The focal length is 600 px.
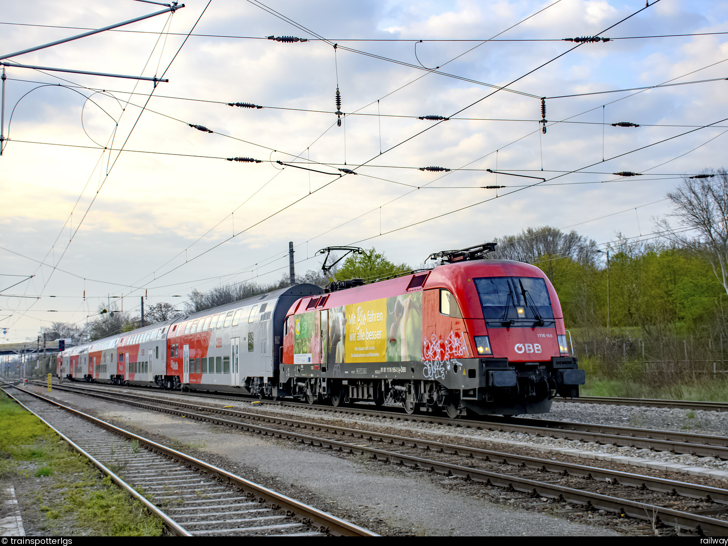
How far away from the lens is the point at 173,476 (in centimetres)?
976

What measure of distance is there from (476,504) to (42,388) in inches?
2139

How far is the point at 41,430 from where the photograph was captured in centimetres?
1734

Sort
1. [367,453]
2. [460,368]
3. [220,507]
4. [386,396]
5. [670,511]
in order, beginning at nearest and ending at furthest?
[670,511], [220,507], [367,453], [460,368], [386,396]

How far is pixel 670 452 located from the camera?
993 cm

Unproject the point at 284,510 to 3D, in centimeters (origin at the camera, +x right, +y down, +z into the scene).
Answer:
(-96, 286, 723)

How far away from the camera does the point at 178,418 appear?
63.6 feet

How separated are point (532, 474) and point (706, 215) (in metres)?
34.5

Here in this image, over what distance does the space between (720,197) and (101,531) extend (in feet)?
128

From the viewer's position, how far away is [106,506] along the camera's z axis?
786 cm

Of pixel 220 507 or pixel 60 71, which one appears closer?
pixel 220 507

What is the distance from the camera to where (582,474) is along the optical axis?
8.39 metres

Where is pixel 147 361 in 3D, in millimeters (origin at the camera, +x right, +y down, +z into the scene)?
(-15146, 6216, 41794)

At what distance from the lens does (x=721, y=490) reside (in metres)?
6.83

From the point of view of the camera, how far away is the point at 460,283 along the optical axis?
1373 cm

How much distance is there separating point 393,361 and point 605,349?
1463cm

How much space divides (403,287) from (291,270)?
53.4ft

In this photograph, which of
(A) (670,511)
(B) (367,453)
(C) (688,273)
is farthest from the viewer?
(C) (688,273)

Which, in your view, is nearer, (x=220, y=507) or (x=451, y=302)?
(x=220, y=507)

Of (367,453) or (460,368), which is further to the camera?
(460,368)

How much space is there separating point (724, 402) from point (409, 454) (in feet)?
38.0

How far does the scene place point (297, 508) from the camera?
6.97 meters

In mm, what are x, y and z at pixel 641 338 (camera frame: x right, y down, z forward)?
(12592, 2963, 27477)
